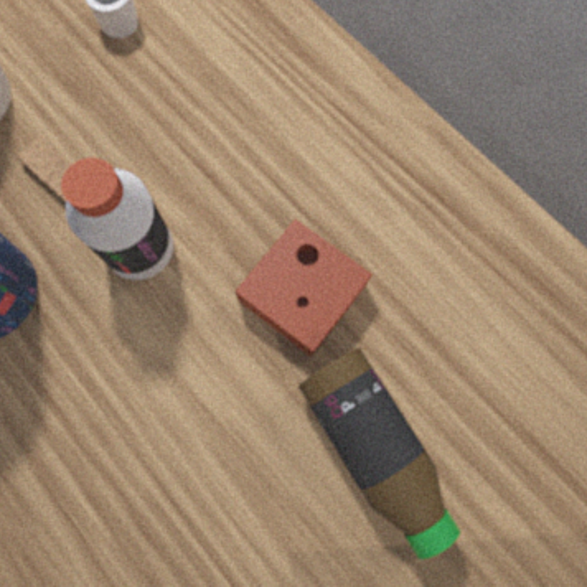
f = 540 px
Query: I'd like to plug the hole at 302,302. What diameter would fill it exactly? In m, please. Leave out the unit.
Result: 0.009
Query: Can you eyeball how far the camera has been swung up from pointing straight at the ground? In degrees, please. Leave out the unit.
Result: 14
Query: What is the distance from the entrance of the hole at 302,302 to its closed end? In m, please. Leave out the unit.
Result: 0.007
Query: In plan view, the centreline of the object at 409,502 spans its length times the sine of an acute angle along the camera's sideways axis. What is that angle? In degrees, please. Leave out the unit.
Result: 36
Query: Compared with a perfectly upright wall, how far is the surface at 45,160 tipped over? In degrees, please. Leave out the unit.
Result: 90
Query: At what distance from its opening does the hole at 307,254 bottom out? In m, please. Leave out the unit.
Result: 0.015
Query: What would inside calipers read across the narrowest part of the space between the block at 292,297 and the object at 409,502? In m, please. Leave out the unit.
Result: 0.013
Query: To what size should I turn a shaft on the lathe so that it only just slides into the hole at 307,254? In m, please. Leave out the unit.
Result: 0.016
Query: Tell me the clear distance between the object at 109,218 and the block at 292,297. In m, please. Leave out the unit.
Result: 0.059
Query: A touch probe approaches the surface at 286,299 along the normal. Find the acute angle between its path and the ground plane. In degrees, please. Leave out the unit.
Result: 90
